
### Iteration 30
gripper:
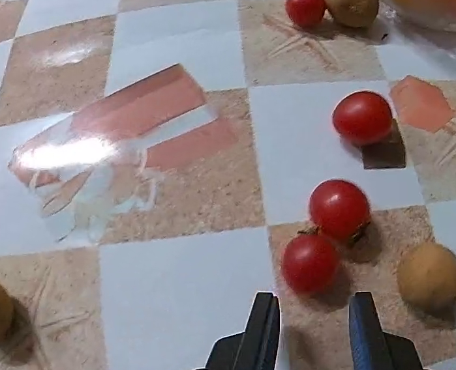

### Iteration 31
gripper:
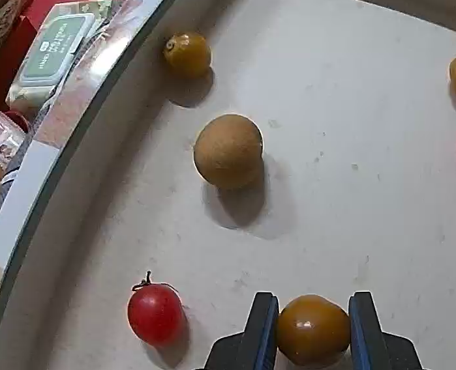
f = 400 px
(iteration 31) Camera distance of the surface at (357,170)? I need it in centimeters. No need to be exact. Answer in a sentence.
It's roughly 15 centimeters from the lens.
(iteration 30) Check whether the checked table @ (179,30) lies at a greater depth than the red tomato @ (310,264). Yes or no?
yes
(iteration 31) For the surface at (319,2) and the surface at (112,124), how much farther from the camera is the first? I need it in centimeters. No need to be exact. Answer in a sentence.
The surface at (319,2) sits 3 centimeters further back.
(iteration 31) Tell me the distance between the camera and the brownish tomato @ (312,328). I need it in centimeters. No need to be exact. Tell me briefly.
11 centimeters or so.
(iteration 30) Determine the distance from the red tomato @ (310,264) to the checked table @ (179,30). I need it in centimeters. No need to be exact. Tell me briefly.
Just about 14 centimeters.
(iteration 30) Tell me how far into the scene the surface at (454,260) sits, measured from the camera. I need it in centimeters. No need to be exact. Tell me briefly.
Close to 12 centimeters.
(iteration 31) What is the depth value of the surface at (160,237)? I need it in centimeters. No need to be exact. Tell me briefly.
16 centimeters from the camera.
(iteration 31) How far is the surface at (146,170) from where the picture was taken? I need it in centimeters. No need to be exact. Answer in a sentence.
Its depth is about 17 centimeters.
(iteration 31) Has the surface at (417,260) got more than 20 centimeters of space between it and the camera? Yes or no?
no
